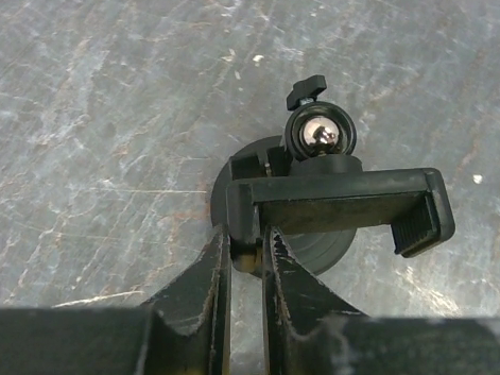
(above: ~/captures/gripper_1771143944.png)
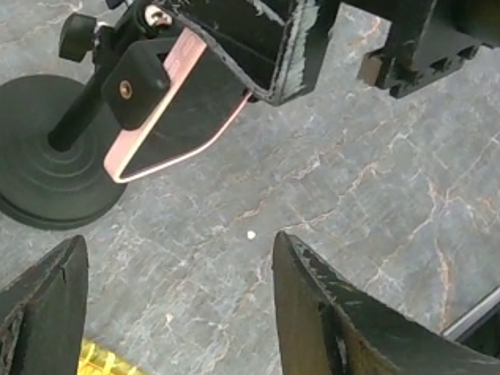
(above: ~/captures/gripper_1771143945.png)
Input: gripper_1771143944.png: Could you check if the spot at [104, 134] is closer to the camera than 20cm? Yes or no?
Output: no
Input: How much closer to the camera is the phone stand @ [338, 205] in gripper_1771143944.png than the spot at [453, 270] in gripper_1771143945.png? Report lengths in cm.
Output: 45.4cm
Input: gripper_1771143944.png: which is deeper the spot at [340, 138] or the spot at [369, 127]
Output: the spot at [369, 127]
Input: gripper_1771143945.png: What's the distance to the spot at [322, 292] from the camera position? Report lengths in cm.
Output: about 10.8cm
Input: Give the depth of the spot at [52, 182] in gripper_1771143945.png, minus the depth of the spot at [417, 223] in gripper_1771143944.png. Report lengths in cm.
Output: 24.9cm
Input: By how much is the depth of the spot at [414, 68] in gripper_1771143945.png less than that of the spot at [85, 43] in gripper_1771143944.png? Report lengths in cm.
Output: 17.4cm
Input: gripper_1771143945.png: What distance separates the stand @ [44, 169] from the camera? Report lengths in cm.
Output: about 39.6cm
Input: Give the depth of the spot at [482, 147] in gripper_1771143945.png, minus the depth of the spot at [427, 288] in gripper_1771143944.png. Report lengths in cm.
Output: 37.9cm
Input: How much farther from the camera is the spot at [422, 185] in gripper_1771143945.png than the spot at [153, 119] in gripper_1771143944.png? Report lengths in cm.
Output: 27.2cm
